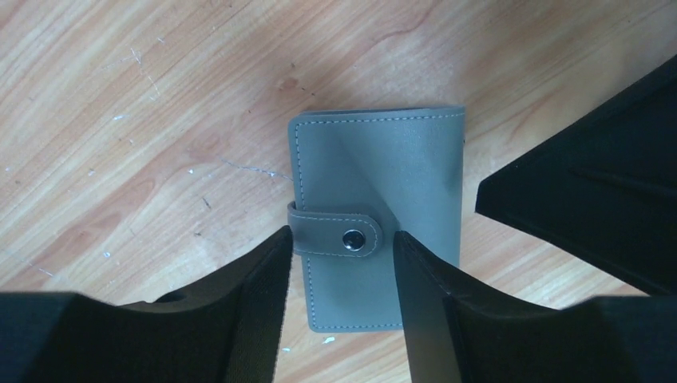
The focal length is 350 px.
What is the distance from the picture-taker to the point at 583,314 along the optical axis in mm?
36

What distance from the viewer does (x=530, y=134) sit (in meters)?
0.16

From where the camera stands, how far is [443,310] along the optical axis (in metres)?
0.07

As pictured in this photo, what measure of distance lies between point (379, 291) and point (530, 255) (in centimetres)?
8.5

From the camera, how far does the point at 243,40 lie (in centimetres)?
15.0

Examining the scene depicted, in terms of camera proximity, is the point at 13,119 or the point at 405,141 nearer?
the point at 405,141

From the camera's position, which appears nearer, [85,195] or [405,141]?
[405,141]

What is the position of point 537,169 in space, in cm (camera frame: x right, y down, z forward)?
(6.0, -0.8, 10.6)

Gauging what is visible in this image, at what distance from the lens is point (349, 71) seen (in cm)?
15.3

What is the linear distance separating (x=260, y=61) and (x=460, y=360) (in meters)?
0.14

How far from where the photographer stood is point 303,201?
0.483ft

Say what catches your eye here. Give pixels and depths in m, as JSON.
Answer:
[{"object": "card holder", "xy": [375, 183], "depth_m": 0.143}]

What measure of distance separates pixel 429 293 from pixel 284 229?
76 mm

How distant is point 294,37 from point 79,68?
0.10 metres

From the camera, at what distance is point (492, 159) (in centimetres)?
16.5

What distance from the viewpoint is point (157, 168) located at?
0.17 metres

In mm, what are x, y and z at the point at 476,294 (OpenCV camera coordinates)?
(32, 24, 83)
